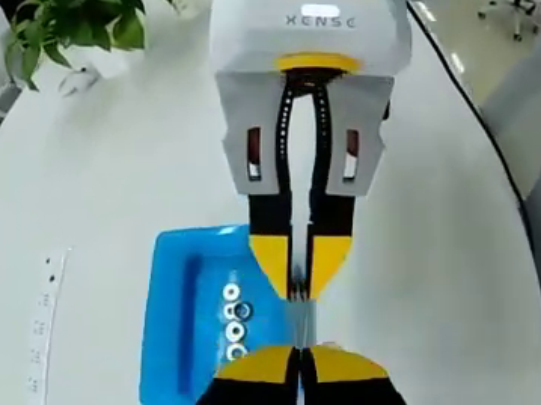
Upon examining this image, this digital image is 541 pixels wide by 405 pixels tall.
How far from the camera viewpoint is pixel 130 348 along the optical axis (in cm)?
29.4

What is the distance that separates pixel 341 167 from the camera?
0.154 m

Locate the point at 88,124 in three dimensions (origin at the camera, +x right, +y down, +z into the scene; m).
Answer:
(-0.354, -0.149, 0.531)

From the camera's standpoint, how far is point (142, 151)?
445 mm

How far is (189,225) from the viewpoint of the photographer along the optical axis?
35.8cm

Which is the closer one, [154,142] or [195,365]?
[195,365]

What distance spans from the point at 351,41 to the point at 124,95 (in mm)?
584

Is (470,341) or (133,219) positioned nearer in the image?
(470,341)

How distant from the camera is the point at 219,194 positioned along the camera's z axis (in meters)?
0.370

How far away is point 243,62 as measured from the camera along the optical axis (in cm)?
9.4

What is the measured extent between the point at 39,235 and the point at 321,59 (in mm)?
518

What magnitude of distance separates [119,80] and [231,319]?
55.1 centimetres

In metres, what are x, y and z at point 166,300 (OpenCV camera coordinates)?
(-0.100, 0.092, 0.283)

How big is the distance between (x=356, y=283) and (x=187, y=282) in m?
0.169

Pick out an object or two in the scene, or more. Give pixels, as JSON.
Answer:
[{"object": "tweezers", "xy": [302, 318]}]

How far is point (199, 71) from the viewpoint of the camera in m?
0.521

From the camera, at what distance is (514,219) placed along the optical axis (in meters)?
0.268

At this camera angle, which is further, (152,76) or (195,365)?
(152,76)
